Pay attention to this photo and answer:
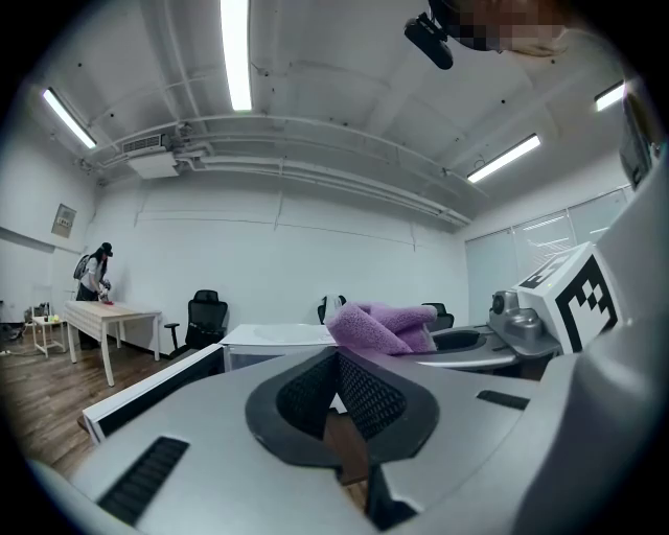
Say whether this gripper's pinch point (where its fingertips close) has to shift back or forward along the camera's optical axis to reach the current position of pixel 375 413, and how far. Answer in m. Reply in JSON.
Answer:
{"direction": "back", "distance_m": 0.041}

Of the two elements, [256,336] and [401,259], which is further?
[401,259]

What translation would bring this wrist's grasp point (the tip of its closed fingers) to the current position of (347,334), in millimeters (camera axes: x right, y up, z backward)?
(4, 0, -14)

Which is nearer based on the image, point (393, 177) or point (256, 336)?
point (256, 336)

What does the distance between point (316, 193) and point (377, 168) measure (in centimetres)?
129.9

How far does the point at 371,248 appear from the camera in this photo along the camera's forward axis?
255.4cm

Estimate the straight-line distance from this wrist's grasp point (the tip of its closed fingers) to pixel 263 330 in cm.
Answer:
59.5

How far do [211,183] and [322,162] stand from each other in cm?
188.8

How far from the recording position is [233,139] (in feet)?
5.222

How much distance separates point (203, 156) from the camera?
4.784 feet

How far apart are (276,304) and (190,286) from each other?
127.5 centimetres

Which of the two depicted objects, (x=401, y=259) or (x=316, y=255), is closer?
(x=316, y=255)

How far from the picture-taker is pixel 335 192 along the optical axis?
101.03 inches

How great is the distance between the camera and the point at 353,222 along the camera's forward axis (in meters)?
2.560

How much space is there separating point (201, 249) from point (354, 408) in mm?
2643

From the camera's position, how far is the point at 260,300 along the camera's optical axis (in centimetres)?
201.7

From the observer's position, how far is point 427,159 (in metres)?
1.719

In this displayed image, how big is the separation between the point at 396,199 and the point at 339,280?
162.0cm

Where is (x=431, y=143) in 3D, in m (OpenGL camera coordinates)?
(1.733, 2.254, -2.090)

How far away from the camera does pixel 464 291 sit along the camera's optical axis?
2814 mm

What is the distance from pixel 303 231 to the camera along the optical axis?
7.570 feet

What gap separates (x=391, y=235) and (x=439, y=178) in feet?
5.492

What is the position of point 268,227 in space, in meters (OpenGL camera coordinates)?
(-0.959, 0.632, -2.177)

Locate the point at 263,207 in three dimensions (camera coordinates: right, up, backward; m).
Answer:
(-1.059, 0.960, -2.200)

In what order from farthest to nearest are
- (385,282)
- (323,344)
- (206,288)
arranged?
(385,282) → (206,288) → (323,344)

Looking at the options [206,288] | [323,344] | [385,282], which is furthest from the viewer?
[385,282]

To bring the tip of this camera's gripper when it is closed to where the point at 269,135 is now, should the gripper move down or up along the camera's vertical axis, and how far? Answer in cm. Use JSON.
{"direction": "up", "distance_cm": 192.5}
